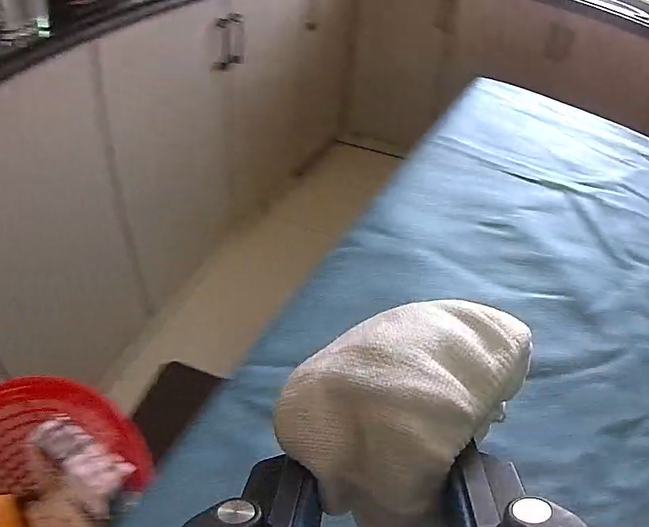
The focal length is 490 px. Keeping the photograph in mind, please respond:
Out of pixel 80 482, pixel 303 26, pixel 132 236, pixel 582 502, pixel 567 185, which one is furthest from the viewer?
pixel 303 26

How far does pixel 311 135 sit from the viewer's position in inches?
65.99

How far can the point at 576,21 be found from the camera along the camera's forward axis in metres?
1.275

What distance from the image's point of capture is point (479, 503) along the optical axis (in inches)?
3.00

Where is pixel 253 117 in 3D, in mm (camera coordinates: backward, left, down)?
(-1287, 200, -398)

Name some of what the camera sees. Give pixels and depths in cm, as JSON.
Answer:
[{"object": "blue-covered tabletop", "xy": [624, 273], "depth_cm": 33.8}]

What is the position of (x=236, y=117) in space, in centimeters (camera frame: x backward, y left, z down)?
(-121.4, 23.3, -37.7)

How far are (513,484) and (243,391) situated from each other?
0.183 metres

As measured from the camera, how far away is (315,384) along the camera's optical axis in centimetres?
9.8

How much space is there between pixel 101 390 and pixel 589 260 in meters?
1.045

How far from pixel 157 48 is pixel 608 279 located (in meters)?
0.871

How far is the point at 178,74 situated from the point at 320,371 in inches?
39.00

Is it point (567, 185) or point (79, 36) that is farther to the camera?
point (79, 36)

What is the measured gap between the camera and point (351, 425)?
0.300 ft

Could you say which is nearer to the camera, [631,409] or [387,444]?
[387,444]

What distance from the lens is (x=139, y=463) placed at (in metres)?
0.283

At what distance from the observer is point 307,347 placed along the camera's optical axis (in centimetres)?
26.8

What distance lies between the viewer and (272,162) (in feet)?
4.858
